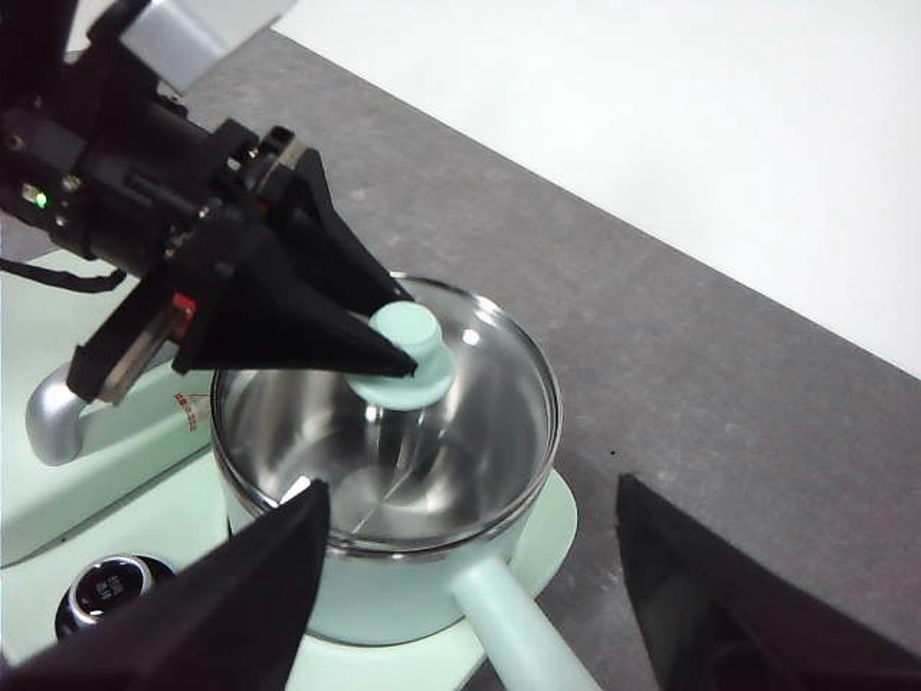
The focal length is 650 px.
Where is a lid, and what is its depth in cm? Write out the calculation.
Position in the image: (282, 416)
Opposite edges: (253, 509), (539, 352)
Apparent size = √((539 - 253)² + (509 - 352)²) = 326 px
Actual size ≈ 15.5 cm
Distance = focal length · actual size / apparent size = 650 · 15.5 / 326 = 30.9 cm
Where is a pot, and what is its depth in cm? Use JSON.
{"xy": [418, 550], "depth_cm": 24.9}
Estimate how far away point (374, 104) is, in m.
0.846
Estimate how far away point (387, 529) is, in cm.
33.2
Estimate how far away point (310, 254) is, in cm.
27.8
